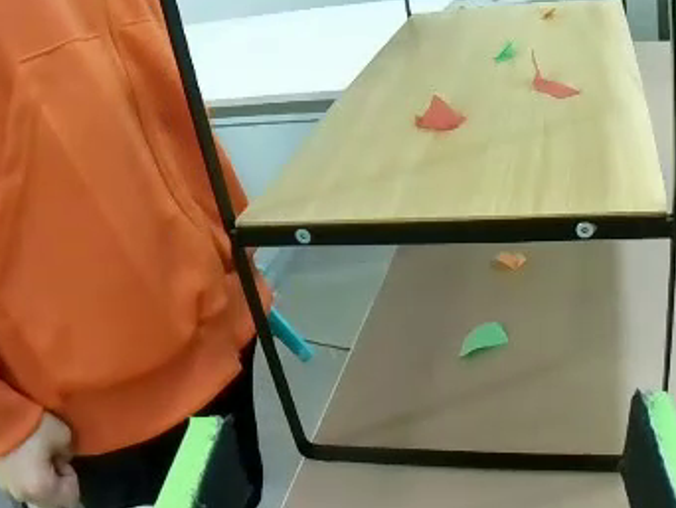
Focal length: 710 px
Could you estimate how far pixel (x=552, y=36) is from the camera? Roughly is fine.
approximately 0.50m

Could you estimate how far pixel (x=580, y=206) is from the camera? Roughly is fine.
approximately 0.29m

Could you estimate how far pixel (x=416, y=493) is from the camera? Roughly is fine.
approximately 0.38m

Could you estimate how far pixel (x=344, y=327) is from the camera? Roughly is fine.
approximately 1.86m

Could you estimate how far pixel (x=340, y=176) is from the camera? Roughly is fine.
approximately 0.36m

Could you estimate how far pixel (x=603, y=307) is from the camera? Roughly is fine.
approximately 0.48m

